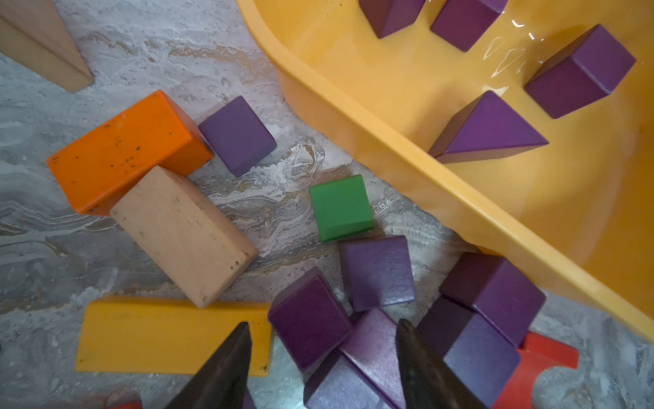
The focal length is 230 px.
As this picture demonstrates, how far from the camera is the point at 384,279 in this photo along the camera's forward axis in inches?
4.27

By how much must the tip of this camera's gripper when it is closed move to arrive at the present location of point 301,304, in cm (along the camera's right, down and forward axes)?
(-1.1, -0.6, 1.0)

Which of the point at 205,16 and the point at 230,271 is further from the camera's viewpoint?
the point at 205,16

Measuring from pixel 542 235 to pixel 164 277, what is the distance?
22.8cm

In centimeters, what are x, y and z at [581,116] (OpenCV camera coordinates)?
(17.3, -5.3, 15.4)

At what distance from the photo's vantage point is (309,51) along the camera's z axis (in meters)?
0.144

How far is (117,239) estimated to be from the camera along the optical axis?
12.9 centimetres

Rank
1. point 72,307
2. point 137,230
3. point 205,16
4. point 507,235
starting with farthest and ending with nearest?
point 205,16
point 72,307
point 137,230
point 507,235

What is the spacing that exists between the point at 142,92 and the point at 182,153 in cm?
6.2

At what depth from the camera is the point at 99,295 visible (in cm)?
12.6

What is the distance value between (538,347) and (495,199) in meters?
0.075

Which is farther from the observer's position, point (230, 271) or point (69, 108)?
point (69, 108)

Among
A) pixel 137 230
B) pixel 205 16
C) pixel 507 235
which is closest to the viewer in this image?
pixel 507 235

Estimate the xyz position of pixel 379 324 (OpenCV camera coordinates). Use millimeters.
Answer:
(29, 61, 121)

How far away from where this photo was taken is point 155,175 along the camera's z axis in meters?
0.106

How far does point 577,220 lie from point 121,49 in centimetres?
30.3

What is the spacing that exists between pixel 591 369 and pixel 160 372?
24.5cm

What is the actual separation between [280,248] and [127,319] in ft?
0.259

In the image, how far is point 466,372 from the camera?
10.5cm

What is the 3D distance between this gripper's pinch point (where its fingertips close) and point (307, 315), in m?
0.012

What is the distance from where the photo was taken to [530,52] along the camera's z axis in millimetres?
156

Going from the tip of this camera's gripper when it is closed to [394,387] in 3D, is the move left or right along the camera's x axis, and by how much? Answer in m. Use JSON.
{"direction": "right", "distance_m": 0.036}

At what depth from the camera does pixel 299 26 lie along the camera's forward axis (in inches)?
5.47

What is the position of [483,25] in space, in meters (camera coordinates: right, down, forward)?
(0.094, -0.097, 0.135)

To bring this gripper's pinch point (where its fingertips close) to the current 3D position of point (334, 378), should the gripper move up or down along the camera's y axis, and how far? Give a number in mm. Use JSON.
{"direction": "down", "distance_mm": 34}

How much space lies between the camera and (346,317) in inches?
4.25
